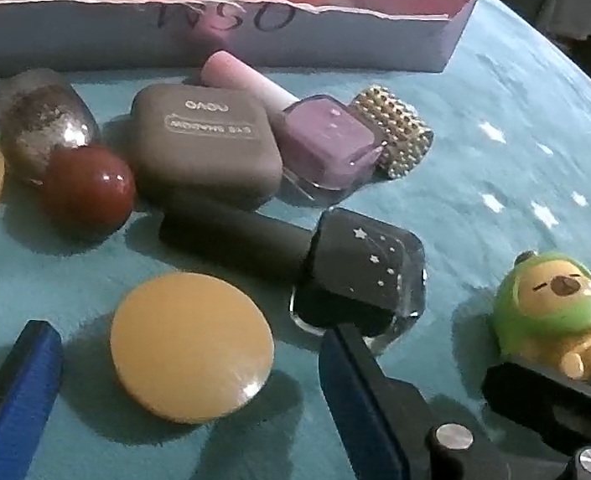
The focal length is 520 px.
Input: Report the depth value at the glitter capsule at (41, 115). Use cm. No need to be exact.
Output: about 13 cm
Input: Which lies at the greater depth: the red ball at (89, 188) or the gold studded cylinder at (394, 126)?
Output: the gold studded cylinder
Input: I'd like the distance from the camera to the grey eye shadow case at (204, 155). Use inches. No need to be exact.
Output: about 6 in
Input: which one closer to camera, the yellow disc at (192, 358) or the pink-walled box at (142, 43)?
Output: the yellow disc
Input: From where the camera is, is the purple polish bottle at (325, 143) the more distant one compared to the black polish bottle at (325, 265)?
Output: yes
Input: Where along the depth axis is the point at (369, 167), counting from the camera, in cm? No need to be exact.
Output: about 19 cm
